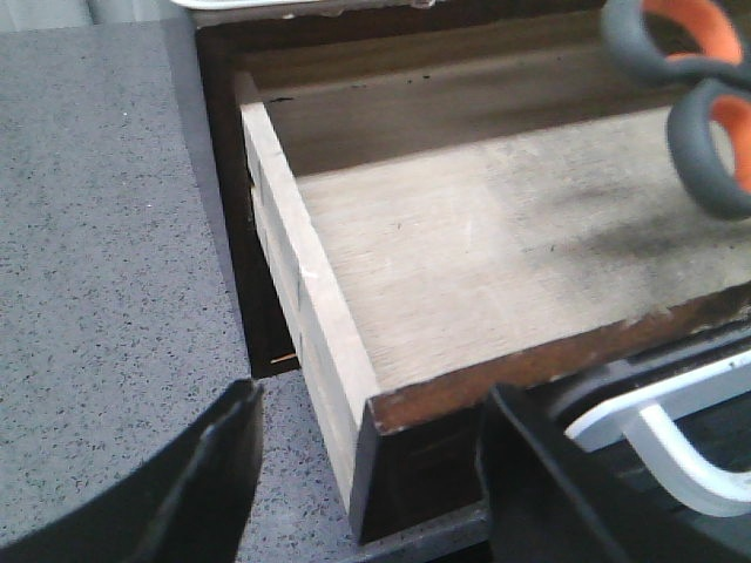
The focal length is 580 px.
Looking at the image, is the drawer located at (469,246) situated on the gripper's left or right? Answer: From what I can see, right.
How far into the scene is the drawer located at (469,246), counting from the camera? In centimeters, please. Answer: It's roughly 26.0 centimeters from the lens.
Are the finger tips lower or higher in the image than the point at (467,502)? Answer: In the image, the finger tips appear higher than the point at (467,502).
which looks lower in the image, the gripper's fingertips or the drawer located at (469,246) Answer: The gripper's fingertips are lower in the image.
